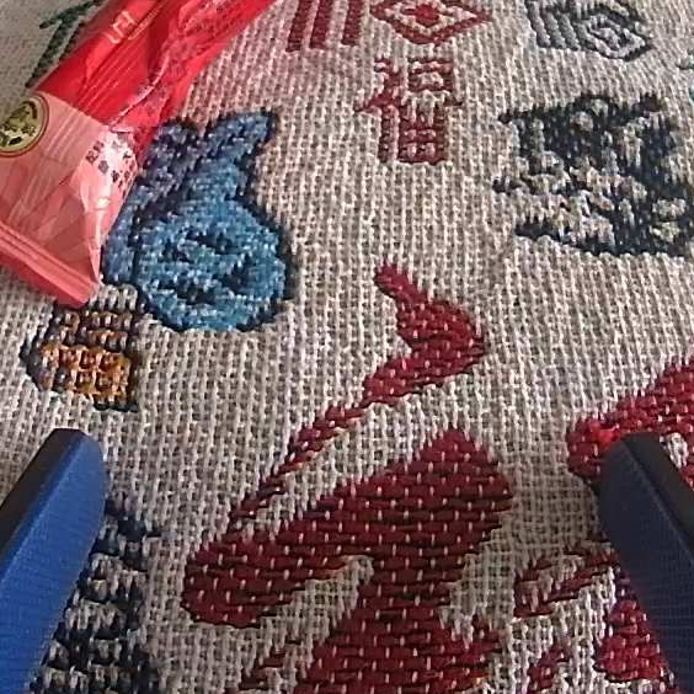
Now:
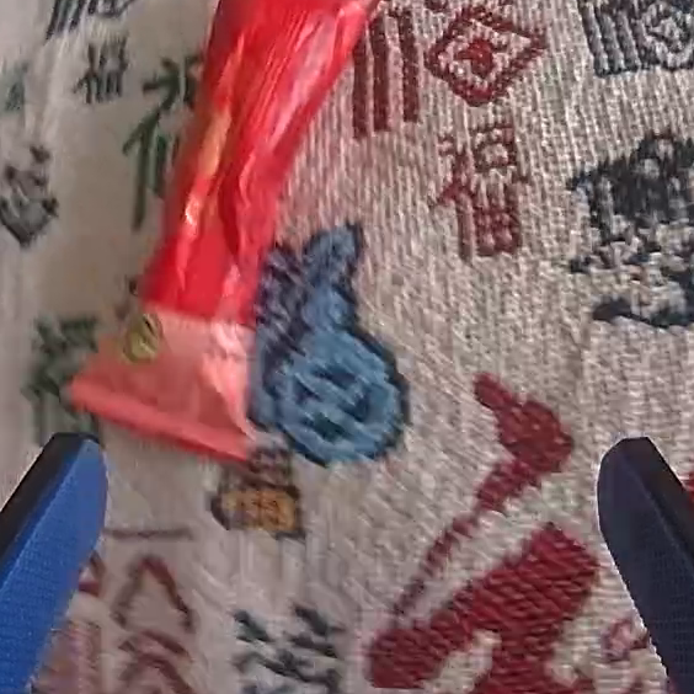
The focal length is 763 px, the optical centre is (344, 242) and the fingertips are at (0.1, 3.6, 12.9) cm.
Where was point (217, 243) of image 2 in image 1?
[136, 58]
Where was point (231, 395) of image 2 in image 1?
[96, 221]
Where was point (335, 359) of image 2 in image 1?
[218, 226]
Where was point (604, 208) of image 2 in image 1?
[535, 143]
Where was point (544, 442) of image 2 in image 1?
[453, 342]
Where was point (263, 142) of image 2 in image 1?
out of view
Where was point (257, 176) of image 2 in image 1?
[196, 22]
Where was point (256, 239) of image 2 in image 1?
[171, 85]
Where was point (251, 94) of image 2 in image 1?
out of view
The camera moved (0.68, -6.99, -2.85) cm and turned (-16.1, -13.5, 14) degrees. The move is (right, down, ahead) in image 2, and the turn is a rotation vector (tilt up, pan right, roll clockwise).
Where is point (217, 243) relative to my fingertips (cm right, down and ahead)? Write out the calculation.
Match in image 1: (136, 58)
Lens distortion: small
Corrected for the turn = (136, 58) rotated by (16.1, 13.5, -14) degrees = (241, -136)
Shift in y = -136 − 243 = -379 px
Pixels from centre = -136 − 242 = -378 px
Depth = (focal length × move down − pixels from centre × move ahead) / shift = (763 × (-6.99) − (-378) × (-2.85)) / (-379) = (-5333.37 − 1077.3) / (-379) = -6410.67 / (-379) = 16.9 cm
Right of the camera = (x − centre x) × depth / focal length = (217 − 344) × 16.9 / 763 = -2.8 cm
Down from the camera = (y − centre y) × depth / focal length = (243 − 242) × 16.9 / 763 = 0.0 cm
From the fingertips = (right, down, depth) − fingertips = (-2.8, 0.0, 16.9) − (0.1, 3.6, 12.9) = (-2.9, -3.6, 4.0) cm
Between the fingers? no
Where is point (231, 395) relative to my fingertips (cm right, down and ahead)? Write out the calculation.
Match in image 1: (96, 221)
Lens distortion: small
Corrected for the turn = (96, 221) rotated by (16.1, 13.5, -14) degrees = (254, 46)
Shift in y = 46 − 395 = -349 px
Pixels from centre = 46 − 242 = -196 px
Depth = (focal length × move down − pixels from centre × move ahead) / shift = (763 × (-6.99) − (-196) × (-2.85)) / (-349) = (-5333.37 − 558.6) / (-349) = -5891.97 / (-349) = 16.9 cm
Right of the camera = (x − centre x) × depth / focal length = (231 − 344) × 16.9 / 763 = -2.5 cm
Down from the camera = (y − centre y) × depth / focal length = (395 − 242) × 16.9 / 763 = 3.4 cm
From the fingertips = (right, down, depth) − fingertips = (-2.5, 3.4, 16.9) − (0.1, 3.6, 12.9) = (-2.6, -0.2, 4.0) cm
Between the fingers? no
